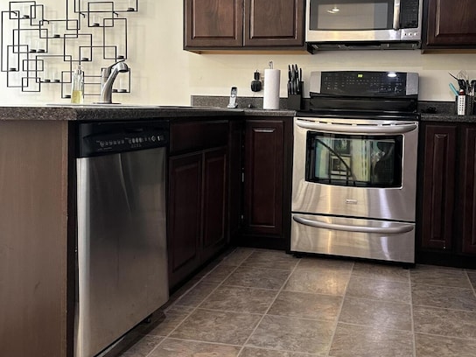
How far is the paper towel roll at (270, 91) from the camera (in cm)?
342.6
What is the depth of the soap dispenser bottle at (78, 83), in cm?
313.8
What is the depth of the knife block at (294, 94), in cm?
346.5
